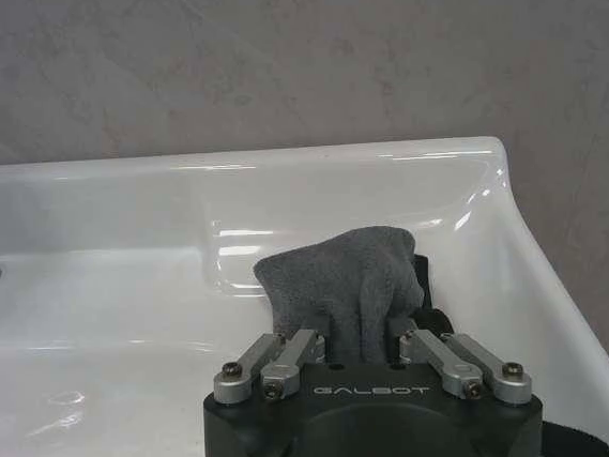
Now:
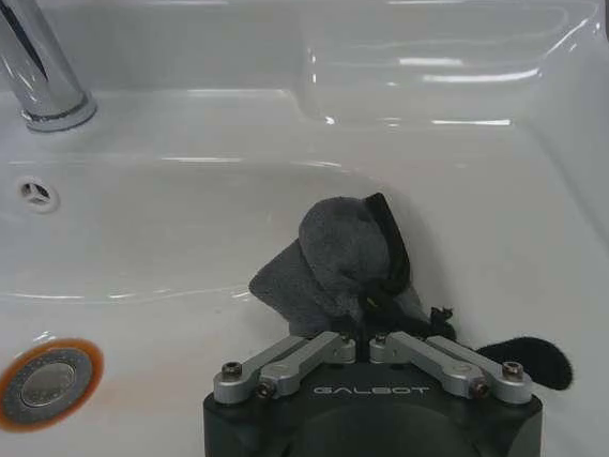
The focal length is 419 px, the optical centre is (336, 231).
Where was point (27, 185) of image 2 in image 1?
out of view
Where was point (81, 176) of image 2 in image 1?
out of view
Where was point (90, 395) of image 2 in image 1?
out of view
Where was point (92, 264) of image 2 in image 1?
out of view
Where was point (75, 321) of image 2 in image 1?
out of view
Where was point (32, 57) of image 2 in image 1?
out of view
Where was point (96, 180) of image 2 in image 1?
out of view
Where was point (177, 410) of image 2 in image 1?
out of view
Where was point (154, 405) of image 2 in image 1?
out of view
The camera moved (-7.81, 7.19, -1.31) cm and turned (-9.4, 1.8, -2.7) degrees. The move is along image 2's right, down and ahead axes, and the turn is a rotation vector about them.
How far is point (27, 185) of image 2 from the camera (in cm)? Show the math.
Match in image 1: out of view, so can't triangulate
Depth ~ 30.4 cm
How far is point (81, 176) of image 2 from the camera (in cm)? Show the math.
Match in image 1: out of view, so can't triangulate
Depth ~ 30.3 cm
